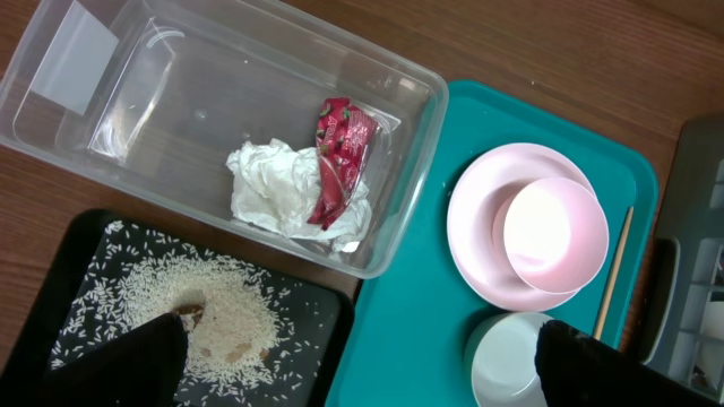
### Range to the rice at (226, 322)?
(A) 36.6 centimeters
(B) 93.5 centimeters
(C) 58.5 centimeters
A

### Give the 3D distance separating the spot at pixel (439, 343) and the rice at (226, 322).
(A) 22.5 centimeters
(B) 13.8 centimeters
A

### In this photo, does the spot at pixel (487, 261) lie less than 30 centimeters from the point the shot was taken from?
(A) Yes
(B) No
B

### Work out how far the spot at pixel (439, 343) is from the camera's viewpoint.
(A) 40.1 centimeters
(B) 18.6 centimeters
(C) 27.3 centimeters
A

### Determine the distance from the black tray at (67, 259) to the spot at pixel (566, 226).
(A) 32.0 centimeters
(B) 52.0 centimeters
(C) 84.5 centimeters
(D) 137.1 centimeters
B

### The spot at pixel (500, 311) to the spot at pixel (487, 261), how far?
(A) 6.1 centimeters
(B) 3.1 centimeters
A

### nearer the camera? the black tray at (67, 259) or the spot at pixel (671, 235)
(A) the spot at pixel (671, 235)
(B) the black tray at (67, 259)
B

